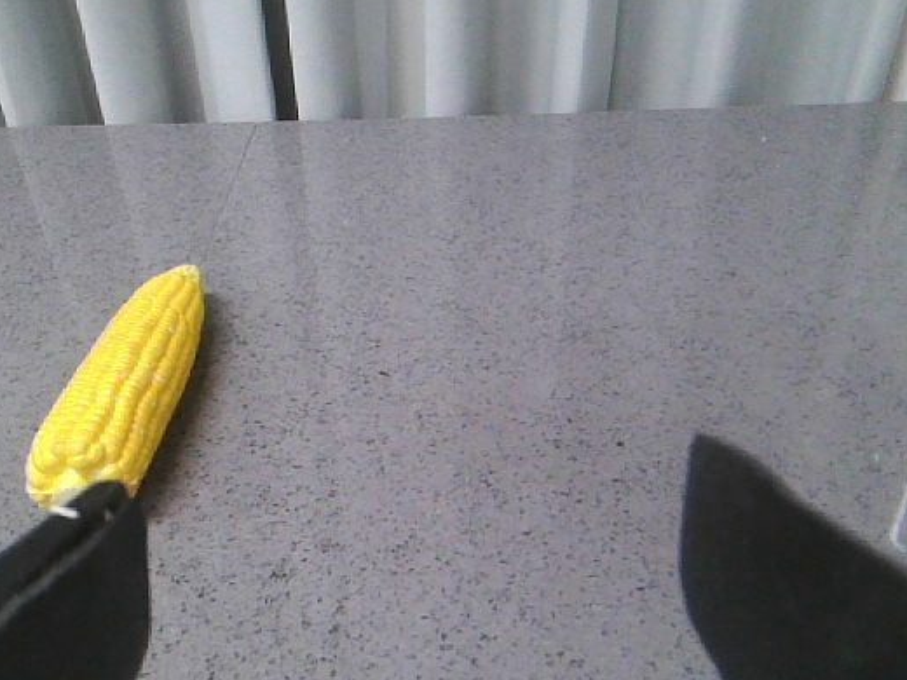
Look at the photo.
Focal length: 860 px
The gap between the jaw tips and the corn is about 27 centimetres.
